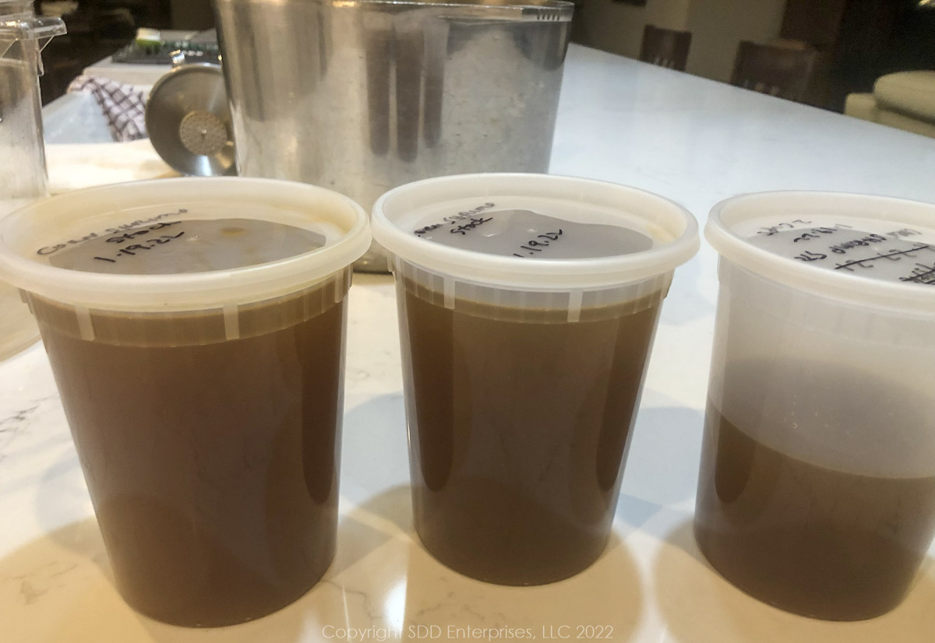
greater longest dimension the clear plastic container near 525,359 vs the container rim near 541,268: The clear plastic container.
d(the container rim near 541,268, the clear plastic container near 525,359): 36mm.
